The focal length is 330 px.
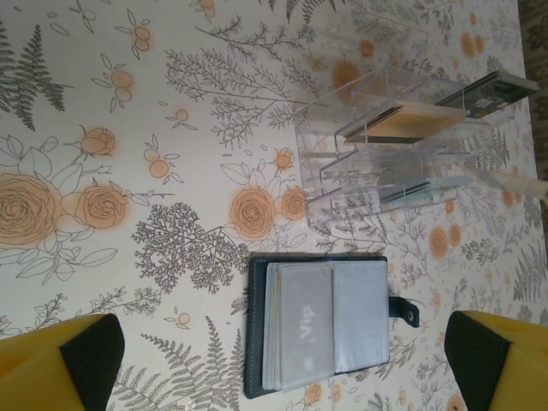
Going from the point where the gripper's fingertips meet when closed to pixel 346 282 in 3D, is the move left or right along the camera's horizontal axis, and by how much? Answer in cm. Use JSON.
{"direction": "right", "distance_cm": 6.0}

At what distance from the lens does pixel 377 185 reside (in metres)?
0.34

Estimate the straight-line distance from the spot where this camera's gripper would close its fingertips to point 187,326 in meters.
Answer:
0.15

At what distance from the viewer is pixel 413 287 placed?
369 mm

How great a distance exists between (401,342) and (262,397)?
0.565ft

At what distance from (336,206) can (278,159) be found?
0.07m

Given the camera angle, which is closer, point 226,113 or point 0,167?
point 0,167

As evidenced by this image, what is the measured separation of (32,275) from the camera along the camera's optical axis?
0.591 ft

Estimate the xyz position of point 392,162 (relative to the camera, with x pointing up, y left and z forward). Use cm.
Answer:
(4.7, -12.4, 35.6)

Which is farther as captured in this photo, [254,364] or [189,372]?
[254,364]

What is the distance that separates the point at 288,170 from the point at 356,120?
0.07 meters

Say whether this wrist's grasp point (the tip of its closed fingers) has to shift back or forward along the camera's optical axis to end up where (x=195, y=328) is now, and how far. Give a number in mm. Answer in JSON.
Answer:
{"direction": "forward", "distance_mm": 135}

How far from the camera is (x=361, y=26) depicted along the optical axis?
1.159 ft

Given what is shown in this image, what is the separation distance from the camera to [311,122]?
302mm

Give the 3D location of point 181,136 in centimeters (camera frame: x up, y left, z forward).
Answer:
(4.9, 6.7, 23.3)

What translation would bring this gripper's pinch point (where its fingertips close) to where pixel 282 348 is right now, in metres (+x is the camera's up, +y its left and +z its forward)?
(-0.074, -0.002, 0.160)

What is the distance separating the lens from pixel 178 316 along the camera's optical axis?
223mm

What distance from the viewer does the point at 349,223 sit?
0.32 meters

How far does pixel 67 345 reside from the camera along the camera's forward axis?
0.07 m

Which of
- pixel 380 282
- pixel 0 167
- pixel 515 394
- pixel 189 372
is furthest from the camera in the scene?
pixel 380 282

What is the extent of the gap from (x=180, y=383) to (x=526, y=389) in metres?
0.21

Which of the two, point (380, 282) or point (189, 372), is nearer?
point (189, 372)

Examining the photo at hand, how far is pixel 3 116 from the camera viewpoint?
178mm

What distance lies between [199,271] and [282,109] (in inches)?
5.92

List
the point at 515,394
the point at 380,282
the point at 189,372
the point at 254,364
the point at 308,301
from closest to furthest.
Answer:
the point at 515,394
the point at 189,372
the point at 254,364
the point at 308,301
the point at 380,282

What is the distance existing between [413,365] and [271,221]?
0.784ft

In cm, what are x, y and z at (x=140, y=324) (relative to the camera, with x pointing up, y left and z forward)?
(-7.5, 8.6, 20.9)
